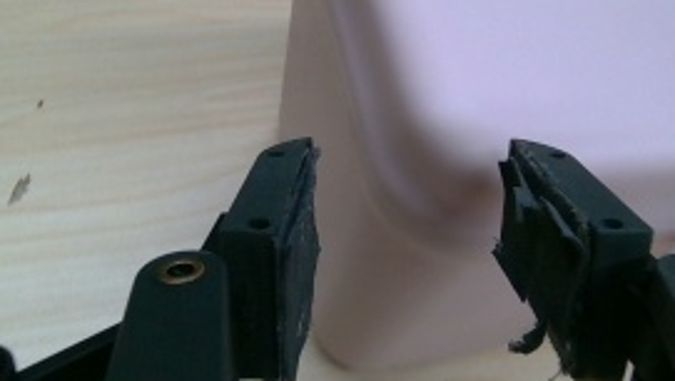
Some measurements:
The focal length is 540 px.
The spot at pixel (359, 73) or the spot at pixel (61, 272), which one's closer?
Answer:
The spot at pixel (359, 73).
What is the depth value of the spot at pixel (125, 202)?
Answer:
About 10.1 inches.
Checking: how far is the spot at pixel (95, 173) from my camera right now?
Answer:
About 10.3 inches.
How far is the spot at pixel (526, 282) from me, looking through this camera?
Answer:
About 3.5 inches.
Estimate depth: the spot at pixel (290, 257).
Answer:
About 3.0 inches.
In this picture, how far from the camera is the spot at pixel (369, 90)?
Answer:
About 5.5 inches.
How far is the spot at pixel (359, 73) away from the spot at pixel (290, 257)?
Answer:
About 3.3 inches.
